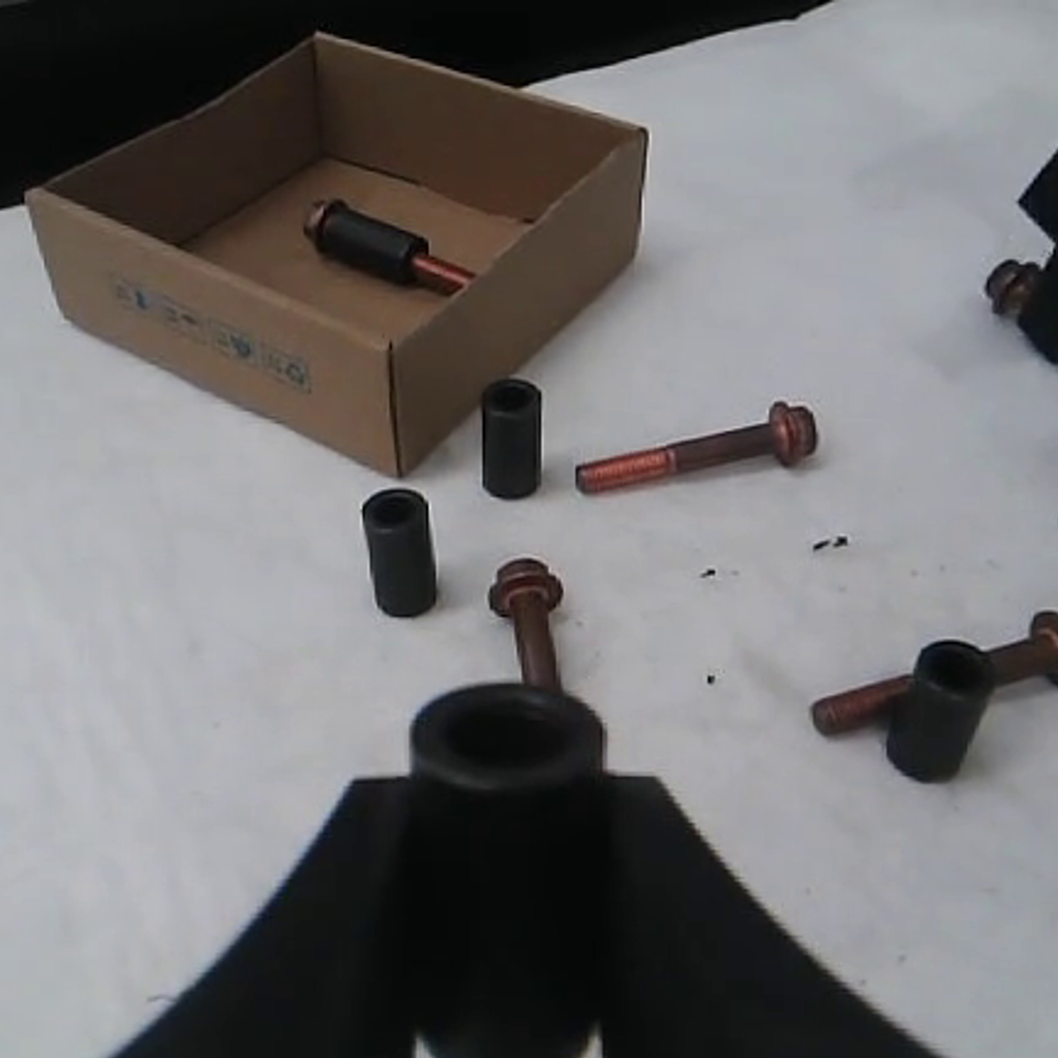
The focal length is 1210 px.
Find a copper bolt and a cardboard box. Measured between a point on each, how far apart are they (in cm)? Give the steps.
Copper bolt: at (787, 434), depth: about 36.3 cm
Cardboard box: at (182, 258), depth: about 36.4 cm
Gap in the image plane: about 18.9 cm
Depth gap = 36.4 - 36.3 = 0.1 cm
Straight-line distance = sqrt(gap in the image plane^2 + depth gap^2) = sqrt(18.9^2 + 0.1^2) = 18.9 cm
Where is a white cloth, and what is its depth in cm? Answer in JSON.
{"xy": [57, 667], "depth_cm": 32.0}
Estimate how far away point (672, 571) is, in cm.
34.1
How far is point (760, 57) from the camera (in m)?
0.57
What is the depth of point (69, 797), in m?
0.29
